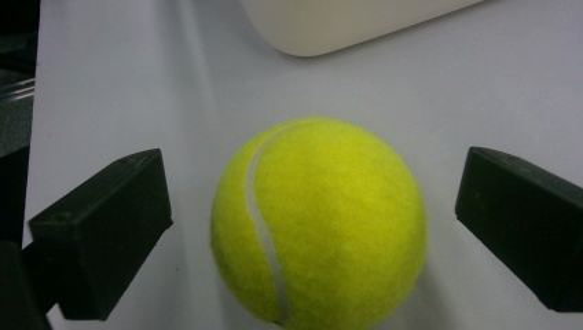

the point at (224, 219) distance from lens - 0.080 meters
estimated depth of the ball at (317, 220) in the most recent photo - 0.070 meters
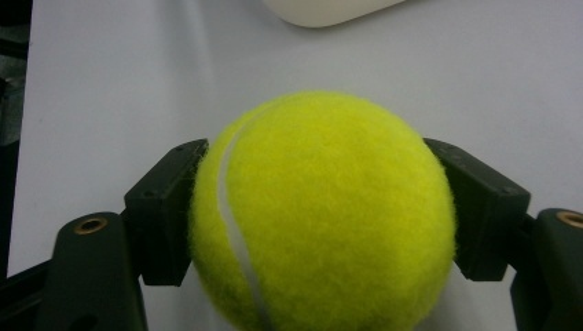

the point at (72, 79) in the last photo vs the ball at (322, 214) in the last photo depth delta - 0.100 meters
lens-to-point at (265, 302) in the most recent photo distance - 0.063 meters
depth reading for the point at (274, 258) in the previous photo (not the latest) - 0.070 meters
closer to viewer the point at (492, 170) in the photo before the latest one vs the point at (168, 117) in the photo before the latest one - the point at (492, 170) in the photo before the latest one
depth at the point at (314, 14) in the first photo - 0.139 meters
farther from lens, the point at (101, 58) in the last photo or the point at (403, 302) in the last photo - the point at (101, 58) in the last photo
